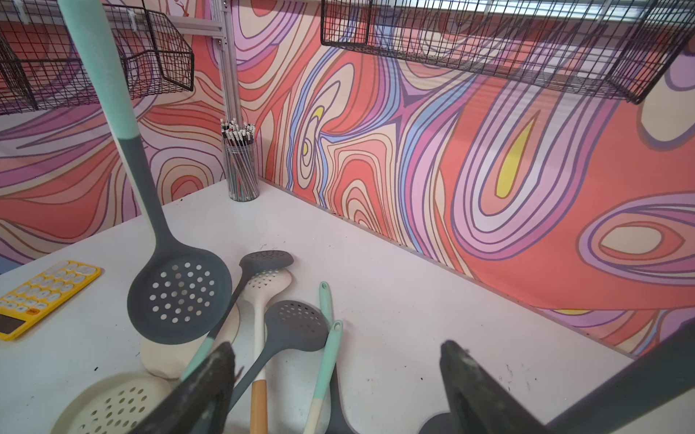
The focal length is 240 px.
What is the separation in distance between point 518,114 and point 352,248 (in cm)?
40.1

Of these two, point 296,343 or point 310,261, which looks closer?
point 296,343

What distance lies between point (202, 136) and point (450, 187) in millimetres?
691

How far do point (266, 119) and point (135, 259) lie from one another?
471 millimetres

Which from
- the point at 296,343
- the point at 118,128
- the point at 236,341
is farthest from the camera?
the point at 236,341

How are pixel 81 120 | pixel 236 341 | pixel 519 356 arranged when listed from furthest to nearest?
pixel 81 120, pixel 519 356, pixel 236 341

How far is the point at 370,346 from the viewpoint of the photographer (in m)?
0.41

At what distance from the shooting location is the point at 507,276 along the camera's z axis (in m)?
0.55

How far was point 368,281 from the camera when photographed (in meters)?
0.52

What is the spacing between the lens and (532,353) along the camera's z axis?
0.45m

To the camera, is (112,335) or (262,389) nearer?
(262,389)

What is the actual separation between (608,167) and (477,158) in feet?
0.60

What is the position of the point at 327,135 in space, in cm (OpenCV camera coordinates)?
(-5.4, -20.3, 64.3)

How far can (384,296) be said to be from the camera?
19.55 inches

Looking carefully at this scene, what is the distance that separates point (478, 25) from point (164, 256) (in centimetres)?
56.1

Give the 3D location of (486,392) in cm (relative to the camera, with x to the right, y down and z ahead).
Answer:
(3.9, 4.6, 7.1)

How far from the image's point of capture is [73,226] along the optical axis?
0.52 meters

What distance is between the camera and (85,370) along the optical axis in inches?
12.59

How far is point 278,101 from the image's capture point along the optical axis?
0.68m

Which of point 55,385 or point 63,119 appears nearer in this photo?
point 55,385

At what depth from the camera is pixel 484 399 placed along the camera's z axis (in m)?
0.07

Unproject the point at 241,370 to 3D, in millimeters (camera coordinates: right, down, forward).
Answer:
(-156, 210, 351)

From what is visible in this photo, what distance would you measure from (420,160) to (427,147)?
3.0cm
